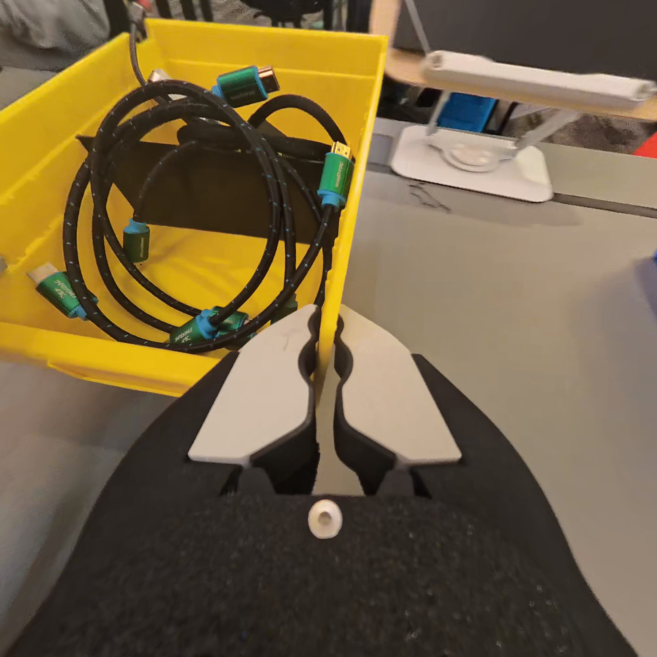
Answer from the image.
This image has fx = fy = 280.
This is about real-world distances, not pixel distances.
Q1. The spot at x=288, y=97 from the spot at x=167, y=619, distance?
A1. Estimated: 22.7 centimetres.

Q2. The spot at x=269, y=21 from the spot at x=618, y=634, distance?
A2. Estimated: 476.6 centimetres.

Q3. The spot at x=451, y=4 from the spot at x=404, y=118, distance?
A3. Estimated: 177.6 centimetres.

